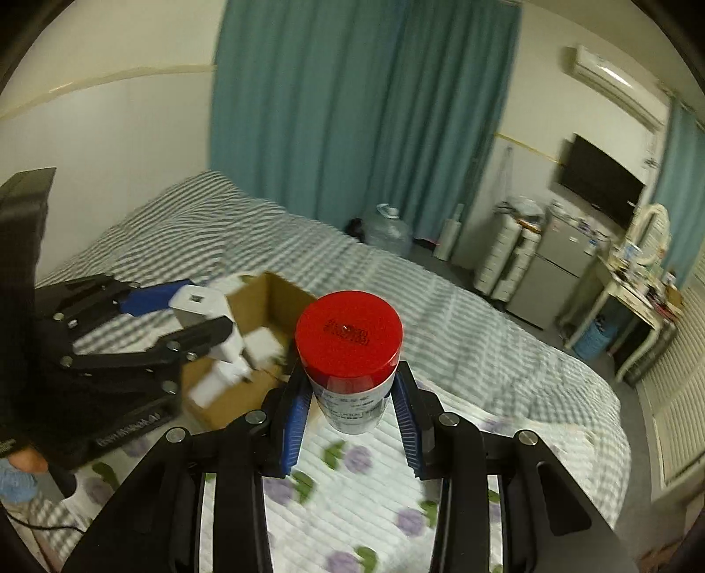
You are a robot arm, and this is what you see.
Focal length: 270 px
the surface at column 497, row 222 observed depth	167.9 centimetres
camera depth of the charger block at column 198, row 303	15.1 centimetres
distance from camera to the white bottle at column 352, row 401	8.9 centimetres
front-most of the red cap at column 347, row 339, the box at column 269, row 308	the red cap
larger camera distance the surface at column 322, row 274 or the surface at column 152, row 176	the surface at column 152, row 176
